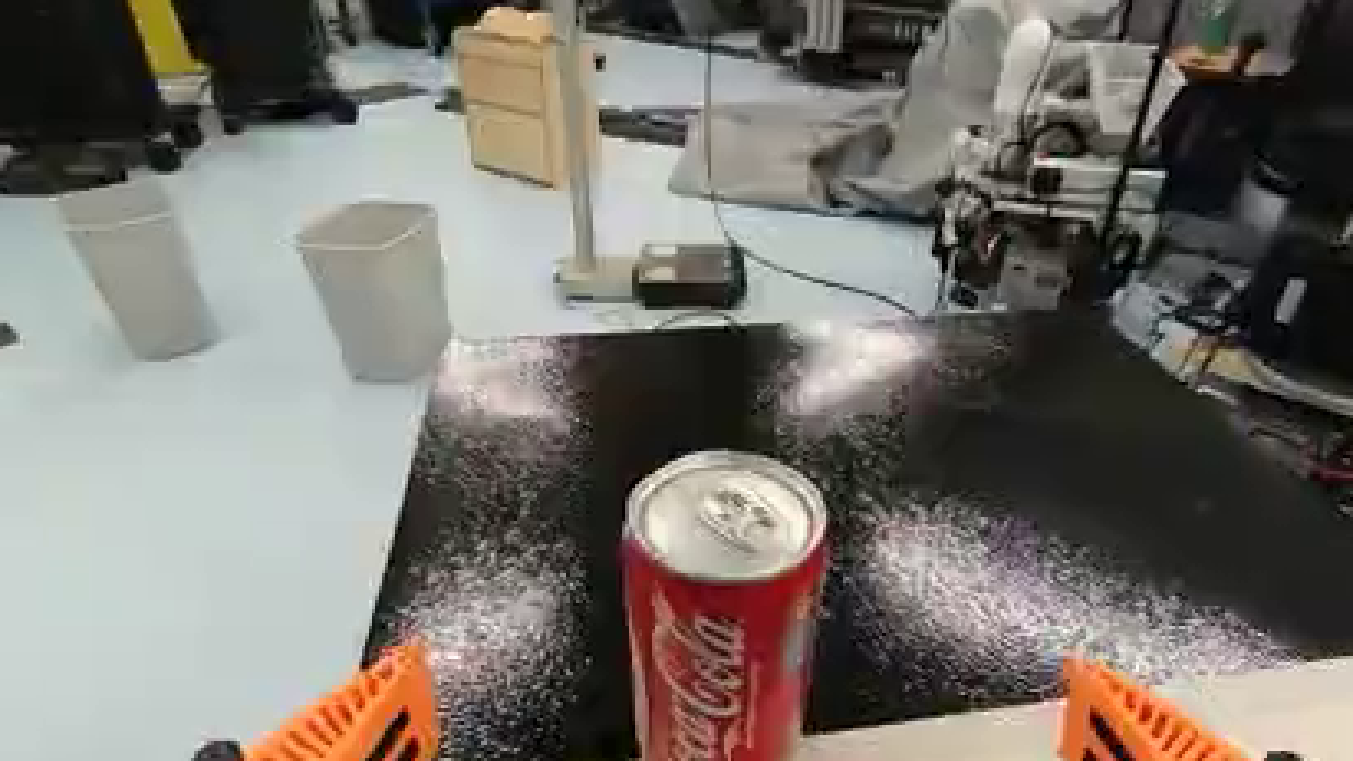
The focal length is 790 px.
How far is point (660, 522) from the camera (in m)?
0.212
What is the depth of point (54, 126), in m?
3.229
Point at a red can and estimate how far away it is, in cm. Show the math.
Location: (722, 525)
Opposite edges: (630, 625), (811, 625)
Size in the image = 811 - 630 = 181 px
Physical size ≈ 5.1 cm
Depth = focal length × physical size / size in the image = 790 × 5.1 / 181 = 22.3 cm
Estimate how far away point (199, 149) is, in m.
3.707
